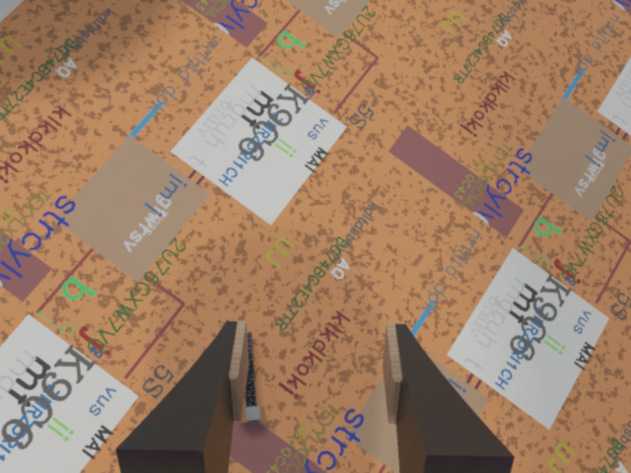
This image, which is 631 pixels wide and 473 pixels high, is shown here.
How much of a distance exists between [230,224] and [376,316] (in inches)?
3.01

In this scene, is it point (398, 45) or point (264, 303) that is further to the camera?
point (398, 45)

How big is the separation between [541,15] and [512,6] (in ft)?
0.055

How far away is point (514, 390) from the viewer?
0.990 feet

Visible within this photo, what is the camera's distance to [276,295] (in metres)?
0.294

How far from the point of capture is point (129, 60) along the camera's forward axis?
310mm

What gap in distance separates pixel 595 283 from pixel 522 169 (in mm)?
64

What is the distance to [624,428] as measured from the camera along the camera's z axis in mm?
306

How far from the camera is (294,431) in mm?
280

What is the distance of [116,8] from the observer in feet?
1.035

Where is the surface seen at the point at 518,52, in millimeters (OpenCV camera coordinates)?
(104, -95, 349)

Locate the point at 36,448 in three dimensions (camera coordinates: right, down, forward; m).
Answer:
(-0.108, 0.082, 0.261)

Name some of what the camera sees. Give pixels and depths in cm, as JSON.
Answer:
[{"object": "bolt", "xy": [250, 394], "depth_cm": 27.4}]

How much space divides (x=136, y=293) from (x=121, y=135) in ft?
0.235

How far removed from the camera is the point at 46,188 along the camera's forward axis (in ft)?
0.944

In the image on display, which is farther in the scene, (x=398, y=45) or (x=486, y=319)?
(x=398, y=45)

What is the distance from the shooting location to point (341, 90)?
0.325 m
